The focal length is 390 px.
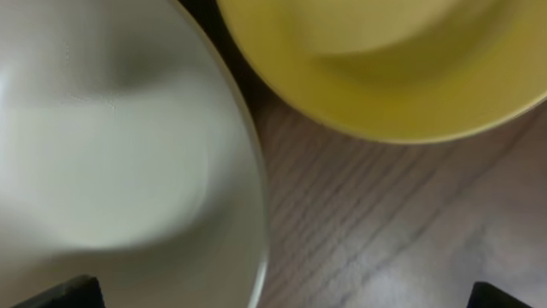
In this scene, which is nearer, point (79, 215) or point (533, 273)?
point (533, 273)

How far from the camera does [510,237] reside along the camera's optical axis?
16.4 cm

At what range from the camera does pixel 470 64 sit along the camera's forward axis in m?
0.145

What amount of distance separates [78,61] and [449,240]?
7.07 inches

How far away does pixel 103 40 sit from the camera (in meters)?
0.169

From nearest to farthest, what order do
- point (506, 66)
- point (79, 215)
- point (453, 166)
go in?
point (506, 66)
point (453, 166)
point (79, 215)

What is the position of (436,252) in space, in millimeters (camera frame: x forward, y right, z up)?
(169, 72, -43)

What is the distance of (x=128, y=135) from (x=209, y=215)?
2.03 inches

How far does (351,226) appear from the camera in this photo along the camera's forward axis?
172 millimetres

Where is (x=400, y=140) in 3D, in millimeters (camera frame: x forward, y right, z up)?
(120, 39, 4)

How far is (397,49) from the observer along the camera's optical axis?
0.504 ft

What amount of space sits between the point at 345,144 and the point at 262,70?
0.195 ft

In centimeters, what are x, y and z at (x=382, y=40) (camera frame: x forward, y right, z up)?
(15.4, 4.3, 4.5)

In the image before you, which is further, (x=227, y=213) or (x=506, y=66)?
(x=227, y=213)

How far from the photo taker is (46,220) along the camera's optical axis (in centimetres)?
18.9

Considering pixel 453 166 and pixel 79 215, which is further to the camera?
pixel 79 215

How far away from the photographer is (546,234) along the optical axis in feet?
0.528

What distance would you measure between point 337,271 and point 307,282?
1.5cm

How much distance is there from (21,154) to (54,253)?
5.0 cm

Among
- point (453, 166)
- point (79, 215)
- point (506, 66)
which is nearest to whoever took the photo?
point (506, 66)

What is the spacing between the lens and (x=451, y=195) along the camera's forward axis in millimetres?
164

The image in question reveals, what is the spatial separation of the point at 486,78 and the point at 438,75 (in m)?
0.019

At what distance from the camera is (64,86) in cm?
17.5
